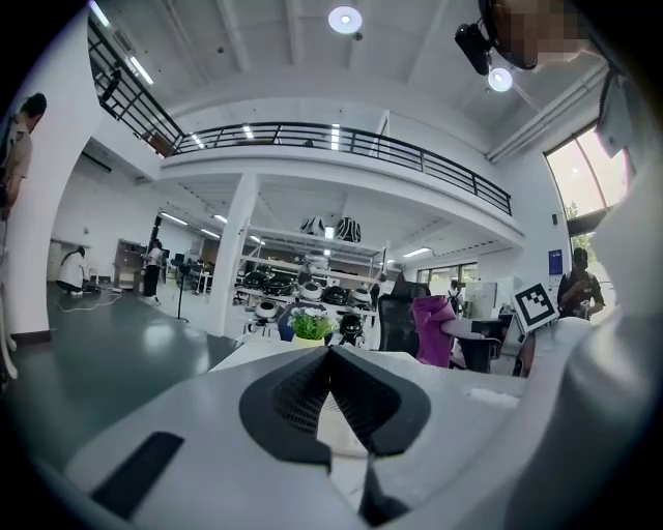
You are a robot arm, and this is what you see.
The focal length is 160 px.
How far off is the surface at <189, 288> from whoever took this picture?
4.63 metres.

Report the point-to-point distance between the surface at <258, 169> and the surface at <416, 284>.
2.50 metres.

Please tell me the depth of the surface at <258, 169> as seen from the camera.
1.97 metres.

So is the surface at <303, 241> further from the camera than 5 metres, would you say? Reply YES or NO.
NO.

